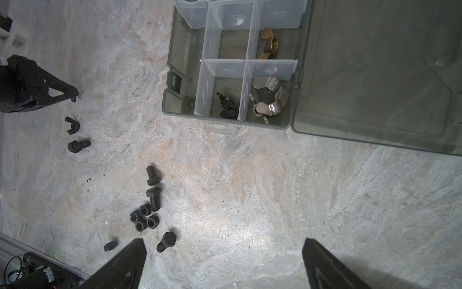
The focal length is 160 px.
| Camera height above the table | 27.8 centimeters |
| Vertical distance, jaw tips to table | 18.9 centimeters |
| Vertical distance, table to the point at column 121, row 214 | 0.0 centimeters |
